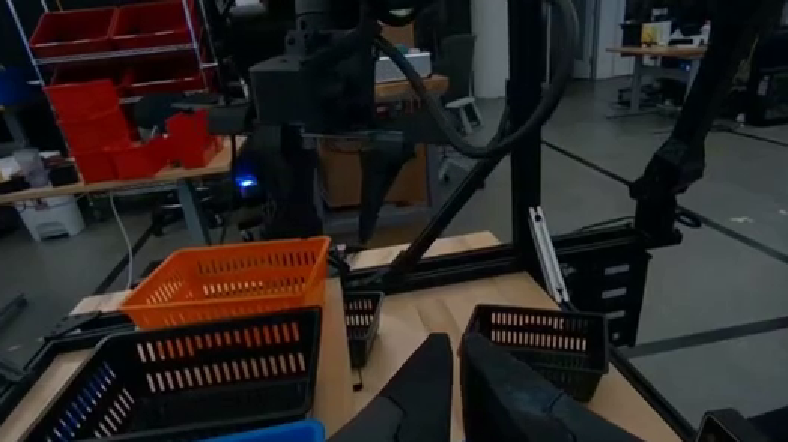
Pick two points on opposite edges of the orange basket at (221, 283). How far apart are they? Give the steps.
True size ≈ 15.9 cm
Opposite edges: (131, 294), (326, 267)
Size in pixels = sqrt((326 - 131)^2 + (294 - 267)^2) = 197 px
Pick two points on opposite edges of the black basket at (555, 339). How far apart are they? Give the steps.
True size ≈ 14.8 cm
Opposite edges: (504, 307), (608, 369)
Size in pixels = sqrt((608 - 504)^2 + (369 - 307)^2) = 121 px
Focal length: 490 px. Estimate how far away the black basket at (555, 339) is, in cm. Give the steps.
Depth = focal length * true size / size in pixels = 490 * 14.8 / 121 = 59.9 cm
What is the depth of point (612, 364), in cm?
58.0
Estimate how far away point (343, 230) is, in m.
2.61
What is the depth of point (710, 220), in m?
3.17
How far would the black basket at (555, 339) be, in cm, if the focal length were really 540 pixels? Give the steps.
Depth = focal length * true size / size in pixels = 540 * 14.8 / 121 = 66.0 cm
